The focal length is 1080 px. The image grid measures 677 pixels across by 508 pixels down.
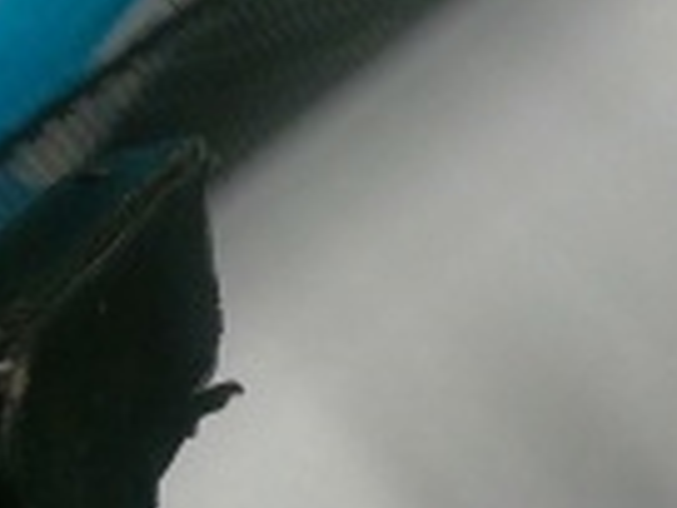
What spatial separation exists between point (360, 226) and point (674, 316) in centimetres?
7.1

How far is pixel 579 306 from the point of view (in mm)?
220

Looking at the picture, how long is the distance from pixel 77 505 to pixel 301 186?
0.579 feet

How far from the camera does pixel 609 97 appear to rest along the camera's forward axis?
0.241 meters

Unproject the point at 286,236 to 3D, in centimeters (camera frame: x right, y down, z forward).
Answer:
(-1.0, -0.4, 24.5)

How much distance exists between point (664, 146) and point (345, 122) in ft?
0.243

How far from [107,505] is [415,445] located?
14.1cm

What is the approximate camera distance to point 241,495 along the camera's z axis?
220 mm

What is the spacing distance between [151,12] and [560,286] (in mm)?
97

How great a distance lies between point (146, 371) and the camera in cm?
8.5

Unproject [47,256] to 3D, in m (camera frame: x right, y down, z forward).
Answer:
(-0.019, 0.000, 0.078)

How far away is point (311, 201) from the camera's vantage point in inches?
9.73

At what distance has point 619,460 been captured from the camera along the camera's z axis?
0.671 ft

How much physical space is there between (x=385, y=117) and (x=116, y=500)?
180mm

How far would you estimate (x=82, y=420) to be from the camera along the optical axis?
7.6 cm

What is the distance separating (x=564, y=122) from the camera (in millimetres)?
241

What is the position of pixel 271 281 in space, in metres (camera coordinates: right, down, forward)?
(-0.013, 0.005, 0.240)

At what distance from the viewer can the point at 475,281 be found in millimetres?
229
